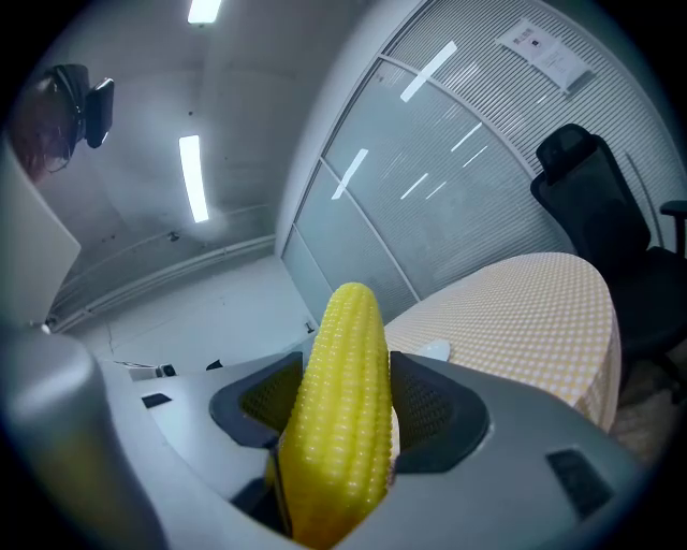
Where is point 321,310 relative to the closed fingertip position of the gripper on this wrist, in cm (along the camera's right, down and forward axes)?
(-40.1, 53.6, 254.4)

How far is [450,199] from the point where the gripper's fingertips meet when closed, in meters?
1.13

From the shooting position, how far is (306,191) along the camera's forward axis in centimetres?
181.8

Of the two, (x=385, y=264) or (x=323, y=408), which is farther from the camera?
(x=385, y=264)

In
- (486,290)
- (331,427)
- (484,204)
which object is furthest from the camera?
(484,204)

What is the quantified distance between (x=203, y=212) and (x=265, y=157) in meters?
1.34

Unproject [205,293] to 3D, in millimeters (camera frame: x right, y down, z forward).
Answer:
(-2484, 322, 2348)

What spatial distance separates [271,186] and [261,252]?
1.36m

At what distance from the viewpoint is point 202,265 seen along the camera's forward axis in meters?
2.19

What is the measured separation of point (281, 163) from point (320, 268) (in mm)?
1624

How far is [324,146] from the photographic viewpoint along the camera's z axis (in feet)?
4.45

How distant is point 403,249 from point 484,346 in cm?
101.5

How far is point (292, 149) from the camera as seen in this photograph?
1.72 metres

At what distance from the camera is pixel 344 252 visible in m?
1.74

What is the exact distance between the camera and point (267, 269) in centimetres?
306.4

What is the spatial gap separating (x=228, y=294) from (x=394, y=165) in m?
3.11

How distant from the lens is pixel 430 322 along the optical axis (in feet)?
2.10

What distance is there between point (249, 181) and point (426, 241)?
292.4 centimetres

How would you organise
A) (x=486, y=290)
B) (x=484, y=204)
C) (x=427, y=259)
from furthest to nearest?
1. (x=427, y=259)
2. (x=484, y=204)
3. (x=486, y=290)

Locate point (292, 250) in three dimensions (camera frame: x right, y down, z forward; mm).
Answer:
(-898, -415, 2638)

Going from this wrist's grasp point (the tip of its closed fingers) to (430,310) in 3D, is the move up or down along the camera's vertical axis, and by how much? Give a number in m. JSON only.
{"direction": "down", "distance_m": 0.127}

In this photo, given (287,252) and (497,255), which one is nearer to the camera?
(497,255)

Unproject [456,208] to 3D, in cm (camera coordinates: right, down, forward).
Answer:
(68.5, -41.3, 85.4)

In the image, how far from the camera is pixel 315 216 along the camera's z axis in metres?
1.88

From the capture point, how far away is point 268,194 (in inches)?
101.03

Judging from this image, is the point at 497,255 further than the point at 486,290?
Yes

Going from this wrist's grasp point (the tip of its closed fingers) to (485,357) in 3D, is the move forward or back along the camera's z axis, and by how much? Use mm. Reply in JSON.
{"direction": "forward", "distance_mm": 168}
